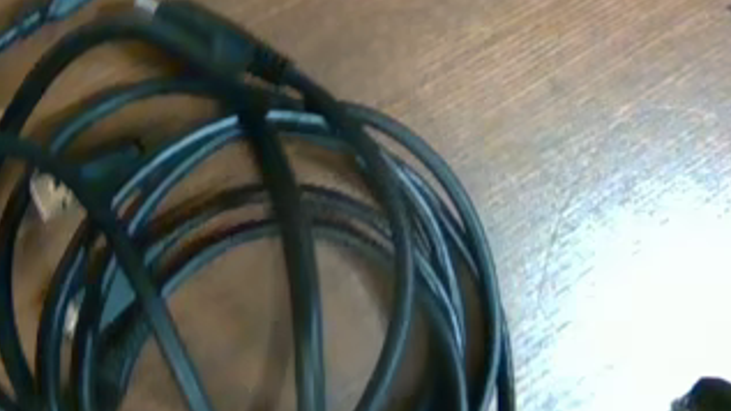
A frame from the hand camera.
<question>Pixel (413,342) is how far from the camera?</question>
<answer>It's roughly 0.238 m from the lens.</answer>
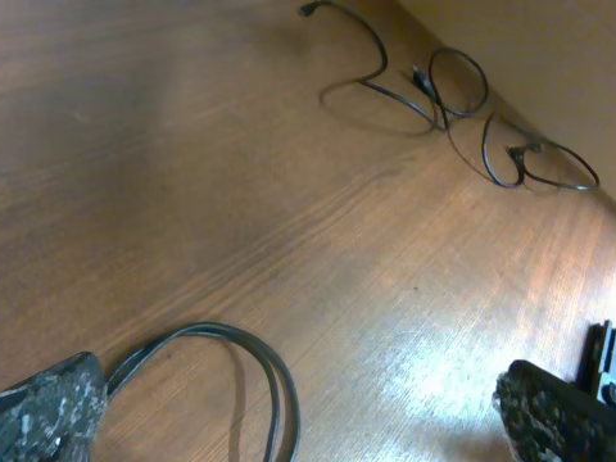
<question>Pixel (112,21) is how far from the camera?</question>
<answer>It's roughly 0.469 m from the lens.</answer>
